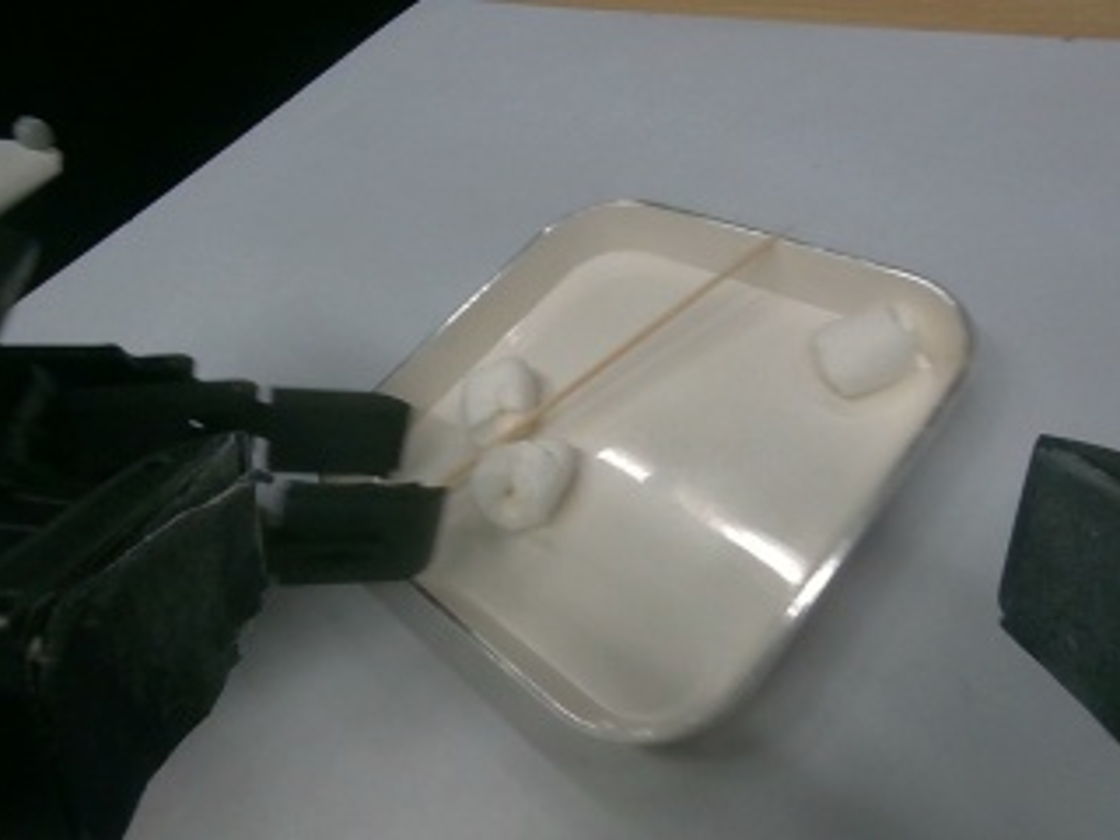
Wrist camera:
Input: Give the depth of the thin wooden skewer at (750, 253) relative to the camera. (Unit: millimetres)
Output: It's about 241 mm away.
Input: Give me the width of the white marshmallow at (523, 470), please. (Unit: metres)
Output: I'd estimate 0.029 m.
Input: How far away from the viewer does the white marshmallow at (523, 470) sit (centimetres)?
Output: The white marshmallow at (523, 470) sits about 21.7 cm away.
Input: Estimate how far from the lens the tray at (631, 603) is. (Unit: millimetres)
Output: The tray at (631, 603) sits about 194 mm away.
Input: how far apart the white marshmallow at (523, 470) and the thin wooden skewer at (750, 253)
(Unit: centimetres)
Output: Best guess: 10.1 cm.
